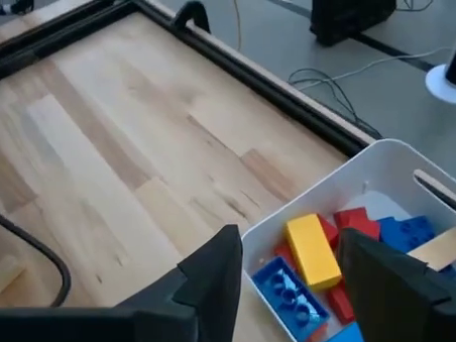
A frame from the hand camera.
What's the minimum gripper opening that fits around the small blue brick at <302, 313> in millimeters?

around 31 mm

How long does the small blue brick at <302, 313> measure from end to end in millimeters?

around 63 mm

